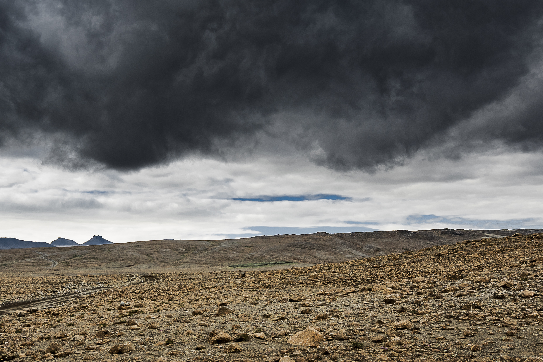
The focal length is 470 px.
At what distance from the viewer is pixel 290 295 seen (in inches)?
858

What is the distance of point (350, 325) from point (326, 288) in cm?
965

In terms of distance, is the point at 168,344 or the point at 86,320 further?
the point at 86,320

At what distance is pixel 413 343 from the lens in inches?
476

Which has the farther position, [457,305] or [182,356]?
[457,305]

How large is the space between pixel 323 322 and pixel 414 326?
2726 mm

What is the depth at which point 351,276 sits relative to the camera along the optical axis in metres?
27.4

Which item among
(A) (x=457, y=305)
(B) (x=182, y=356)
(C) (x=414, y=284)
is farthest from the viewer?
(C) (x=414, y=284)

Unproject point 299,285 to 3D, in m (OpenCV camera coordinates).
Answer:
(1.15, 5.57, 27.06)

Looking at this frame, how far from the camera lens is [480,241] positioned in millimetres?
32966

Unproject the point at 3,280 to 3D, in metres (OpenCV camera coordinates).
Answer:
(-43.50, 16.31, 71.64)

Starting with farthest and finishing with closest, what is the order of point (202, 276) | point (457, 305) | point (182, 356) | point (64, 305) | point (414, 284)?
point (202, 276)
point (64, 305)
point (414, 284)
point (457, 305)
point (182, 356)

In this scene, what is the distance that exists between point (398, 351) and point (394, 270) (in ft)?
54.3

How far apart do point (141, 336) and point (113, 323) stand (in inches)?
112

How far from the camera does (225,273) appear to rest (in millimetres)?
58827

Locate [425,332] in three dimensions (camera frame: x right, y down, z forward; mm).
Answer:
(3616, 3707, 13206)

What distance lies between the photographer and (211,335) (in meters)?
13.2

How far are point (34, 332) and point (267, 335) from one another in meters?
8.28

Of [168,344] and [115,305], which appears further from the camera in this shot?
[115,305]

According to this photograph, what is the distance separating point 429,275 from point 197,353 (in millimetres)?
14155

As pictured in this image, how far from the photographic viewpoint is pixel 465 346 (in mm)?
11592

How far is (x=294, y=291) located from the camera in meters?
23.9

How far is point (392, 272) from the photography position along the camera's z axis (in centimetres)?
2653
